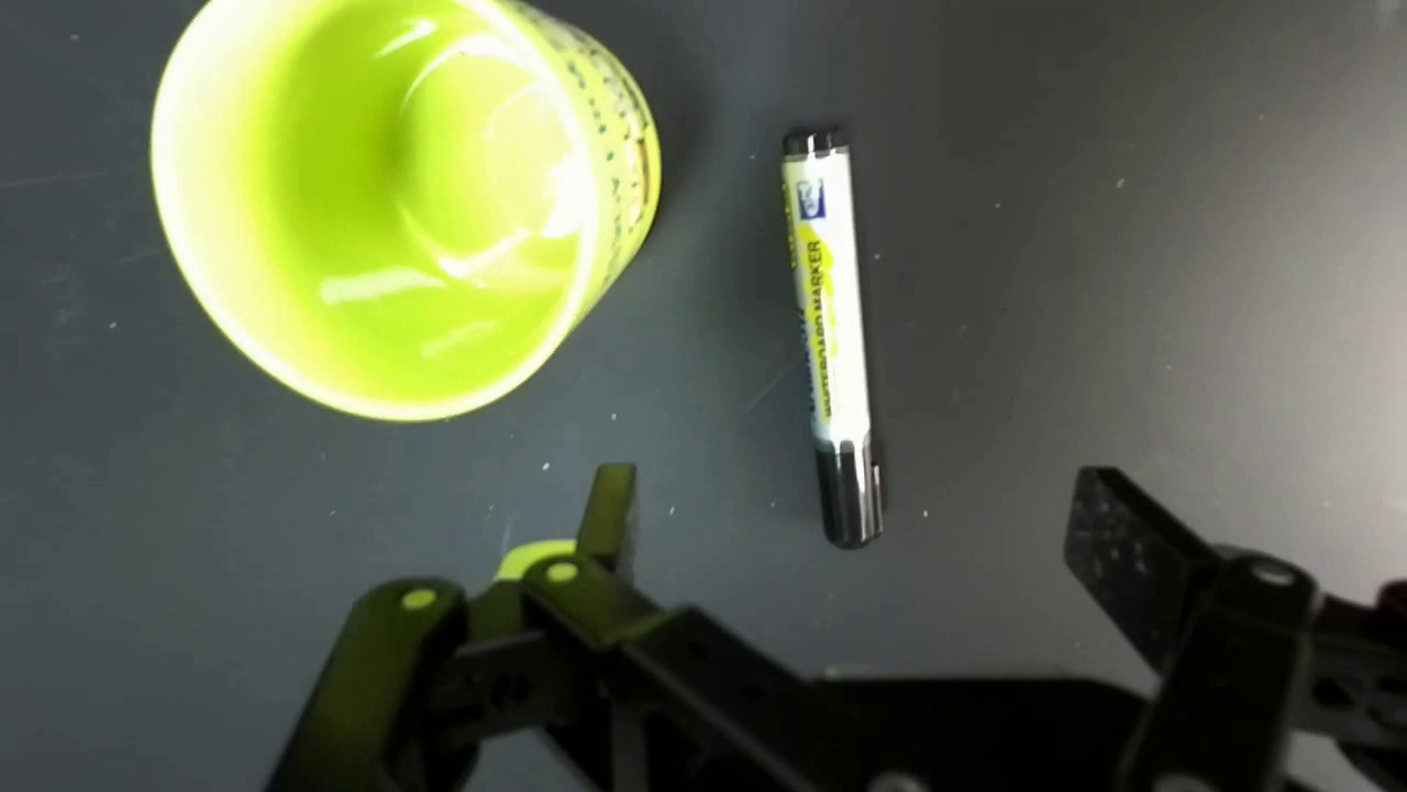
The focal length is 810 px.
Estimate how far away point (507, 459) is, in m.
0.278
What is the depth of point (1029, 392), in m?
0.255
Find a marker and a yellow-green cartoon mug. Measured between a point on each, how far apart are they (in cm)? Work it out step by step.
Marker: at (813, 150), depth ≈ 21.9 cm
Yellow-green cartoon mug: at (408, 144), depth ≈ 23.3 cm
Gap across the image ≈ 11.5 cm
Depth gap = 23.3 - 21.9 = 1.4 cm
Total distance = sqrt(gap across the image^2 + depth gap^2) = sqrt(11.5^2 + 1.4^2) = 11.6 cm
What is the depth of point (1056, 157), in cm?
23.0
